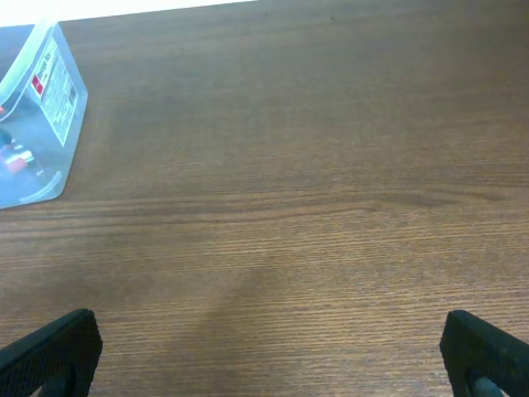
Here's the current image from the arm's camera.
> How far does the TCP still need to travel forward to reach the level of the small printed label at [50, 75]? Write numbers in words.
Twenty-three centimetres.
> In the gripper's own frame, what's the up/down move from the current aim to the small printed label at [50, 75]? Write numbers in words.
Four centimetres up.
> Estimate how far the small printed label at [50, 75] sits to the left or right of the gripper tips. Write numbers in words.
Eighteen centimetres to the left.
